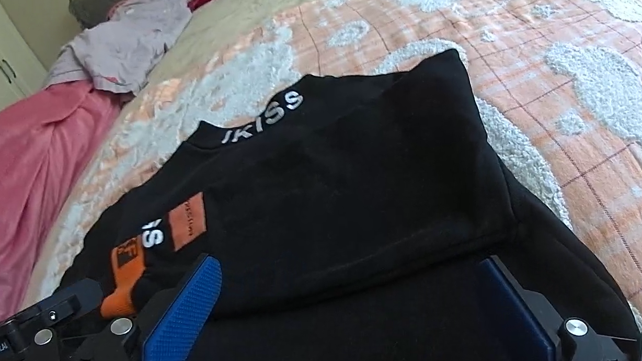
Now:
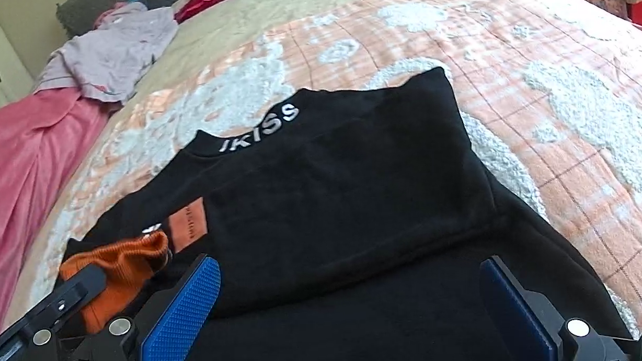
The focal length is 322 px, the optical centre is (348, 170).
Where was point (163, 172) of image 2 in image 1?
[166, 165]
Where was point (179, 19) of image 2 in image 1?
[192, 7]
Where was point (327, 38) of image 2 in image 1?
[336, 20]
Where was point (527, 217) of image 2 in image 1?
[547, 224]
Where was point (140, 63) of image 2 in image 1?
[151, 52]
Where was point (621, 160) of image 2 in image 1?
out of view
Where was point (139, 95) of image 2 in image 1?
[150, 85]
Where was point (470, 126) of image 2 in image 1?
[486, 115]
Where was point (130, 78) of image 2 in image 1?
[142, 68]
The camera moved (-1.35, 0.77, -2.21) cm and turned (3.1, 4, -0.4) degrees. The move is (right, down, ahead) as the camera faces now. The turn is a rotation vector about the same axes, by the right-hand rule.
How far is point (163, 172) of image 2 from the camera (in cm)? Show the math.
Same point in image 1: (166, 165)
Lens distortion: too large to triangulate
Depth by eye: about 32.9 cm
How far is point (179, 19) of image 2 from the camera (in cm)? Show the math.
Same point in image 1: (192, 7)
Lens distortion: too large to triangulate
Depth by eye: about 128.9 cm
